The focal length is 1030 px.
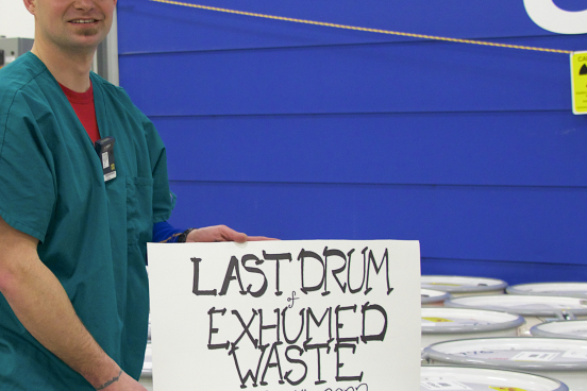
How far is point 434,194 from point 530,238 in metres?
0.40

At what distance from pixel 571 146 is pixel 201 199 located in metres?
1.57

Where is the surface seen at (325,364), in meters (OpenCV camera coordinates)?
(0.05, 0.28, 1.70)

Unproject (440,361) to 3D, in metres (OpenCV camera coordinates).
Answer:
(0.33, 0.38, 2.42)

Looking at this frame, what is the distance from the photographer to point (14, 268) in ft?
4.96

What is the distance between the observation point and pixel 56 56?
171cm

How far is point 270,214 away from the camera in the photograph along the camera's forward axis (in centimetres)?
452

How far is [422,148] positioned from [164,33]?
1.29 m

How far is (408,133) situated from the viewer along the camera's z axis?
4.30 m

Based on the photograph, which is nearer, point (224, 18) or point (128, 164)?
point (128, 164)

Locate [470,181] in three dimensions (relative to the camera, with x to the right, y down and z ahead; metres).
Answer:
(0.69, -0.06, 4.22)

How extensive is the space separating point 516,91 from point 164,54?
61.1 inches

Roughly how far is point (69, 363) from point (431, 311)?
1.74 meters

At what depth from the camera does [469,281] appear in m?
3.98

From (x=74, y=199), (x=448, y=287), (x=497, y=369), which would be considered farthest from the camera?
(x=448, y=287)

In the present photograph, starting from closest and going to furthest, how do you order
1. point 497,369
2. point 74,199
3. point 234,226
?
point 74,199 < point 497,369 < point 234,226

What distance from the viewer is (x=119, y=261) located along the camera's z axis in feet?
5.64

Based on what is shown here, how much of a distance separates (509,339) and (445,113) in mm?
1731

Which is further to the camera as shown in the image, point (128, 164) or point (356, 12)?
point (356, 12)

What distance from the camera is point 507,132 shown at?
4155mm

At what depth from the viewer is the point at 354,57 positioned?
436 cm

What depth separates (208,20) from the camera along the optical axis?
15.1ft
